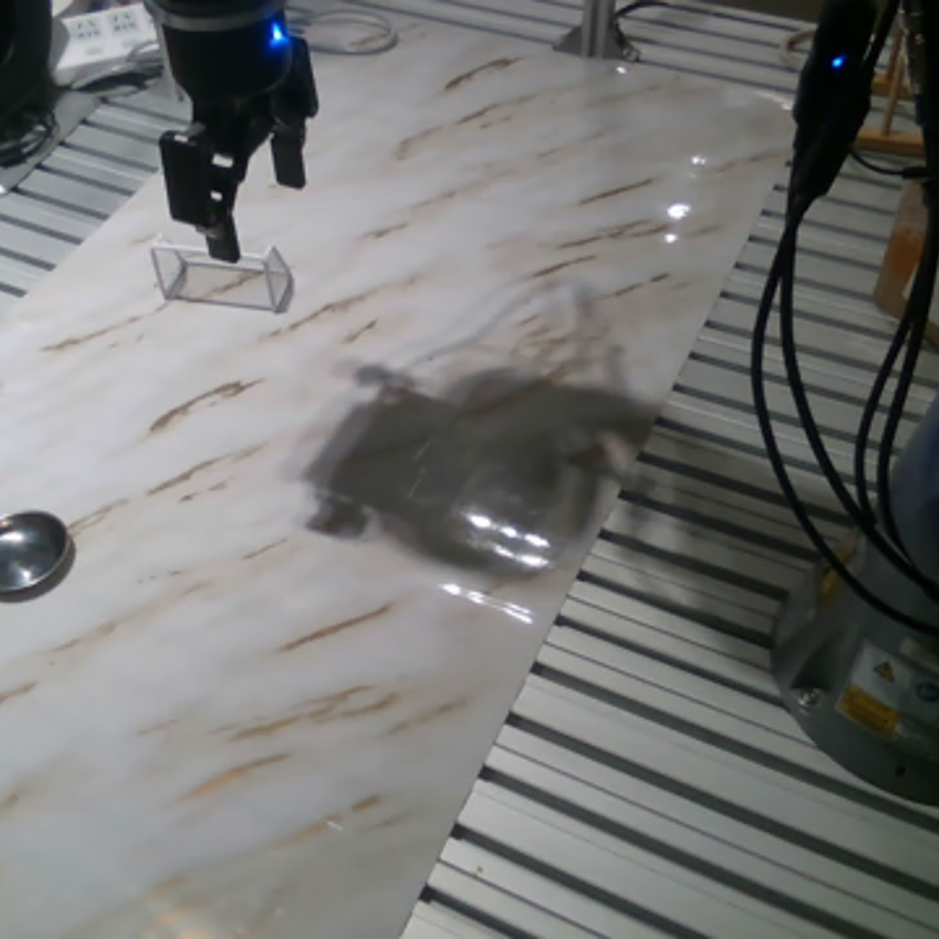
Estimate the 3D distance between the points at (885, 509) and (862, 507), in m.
0.021
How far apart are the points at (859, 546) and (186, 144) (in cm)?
47.2
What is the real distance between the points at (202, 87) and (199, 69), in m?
0.012
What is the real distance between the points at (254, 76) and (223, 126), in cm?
4.0
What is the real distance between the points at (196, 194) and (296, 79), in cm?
13.0
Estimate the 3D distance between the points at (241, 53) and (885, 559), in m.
0.481
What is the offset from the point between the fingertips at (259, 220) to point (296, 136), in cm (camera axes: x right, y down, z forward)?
2.7, -5.5, -1.3
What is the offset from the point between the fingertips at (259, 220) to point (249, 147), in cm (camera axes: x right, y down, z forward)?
0.3, -3.2, -7.3
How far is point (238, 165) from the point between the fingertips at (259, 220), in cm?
8.0
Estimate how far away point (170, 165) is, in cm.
74.0
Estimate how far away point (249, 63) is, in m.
0.716
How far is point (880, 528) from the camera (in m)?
0.702
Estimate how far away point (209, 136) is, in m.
0.748
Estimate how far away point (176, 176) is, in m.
0.743
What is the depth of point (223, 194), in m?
0.770
